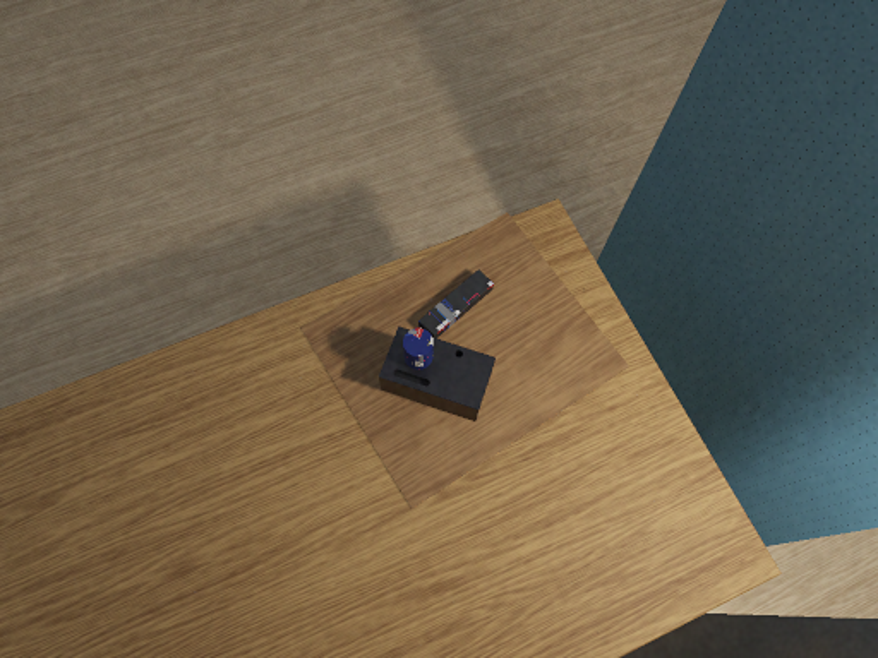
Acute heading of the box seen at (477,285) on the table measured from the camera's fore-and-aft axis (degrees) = 44°
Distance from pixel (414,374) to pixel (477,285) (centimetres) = 19 centimetres
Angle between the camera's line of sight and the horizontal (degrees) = 68°
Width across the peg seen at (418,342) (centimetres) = 4 centimetres
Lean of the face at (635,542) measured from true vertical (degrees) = 90°
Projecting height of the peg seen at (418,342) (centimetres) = 6 centimetres
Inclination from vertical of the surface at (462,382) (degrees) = 90°
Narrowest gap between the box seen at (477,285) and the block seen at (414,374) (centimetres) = 2 centimetres
